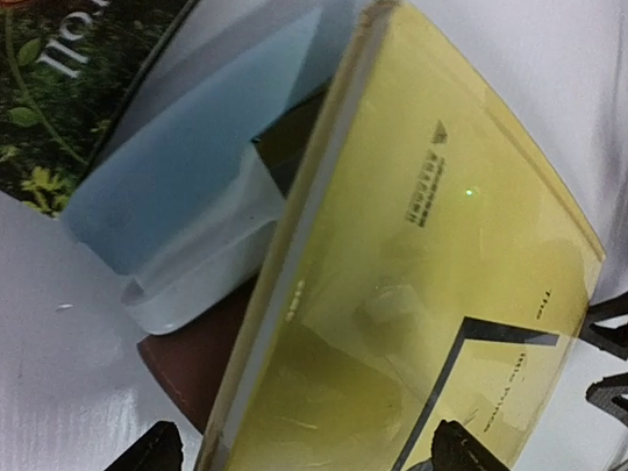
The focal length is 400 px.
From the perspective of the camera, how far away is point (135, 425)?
107mm

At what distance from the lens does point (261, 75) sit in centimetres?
7.9

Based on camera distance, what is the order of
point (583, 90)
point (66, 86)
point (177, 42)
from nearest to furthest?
point (66, 86)
point (177, 42)
point (583, 90)

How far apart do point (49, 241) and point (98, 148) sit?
0.031 metres

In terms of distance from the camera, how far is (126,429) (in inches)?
4.17

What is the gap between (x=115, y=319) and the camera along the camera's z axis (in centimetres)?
10.0

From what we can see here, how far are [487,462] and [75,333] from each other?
0.109 metres

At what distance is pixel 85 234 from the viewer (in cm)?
7.5

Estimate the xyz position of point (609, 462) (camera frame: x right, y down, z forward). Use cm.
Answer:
(44.0, 33.4, 40.5)

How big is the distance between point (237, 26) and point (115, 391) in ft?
0.370

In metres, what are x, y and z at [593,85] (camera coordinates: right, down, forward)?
(0.169, -0.091, 0.187)

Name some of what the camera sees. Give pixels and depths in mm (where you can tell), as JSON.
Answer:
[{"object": "book", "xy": [415, 261]}, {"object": "green printed cover", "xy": [37, 85], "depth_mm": 69}]

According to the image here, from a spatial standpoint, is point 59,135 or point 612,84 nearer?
point 59,135

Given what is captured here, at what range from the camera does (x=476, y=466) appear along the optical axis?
0.224ft

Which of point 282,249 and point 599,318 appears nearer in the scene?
point 282,249

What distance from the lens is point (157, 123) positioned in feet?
0.248

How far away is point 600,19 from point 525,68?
0.381 ft

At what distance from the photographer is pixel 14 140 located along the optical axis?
70 millimetres
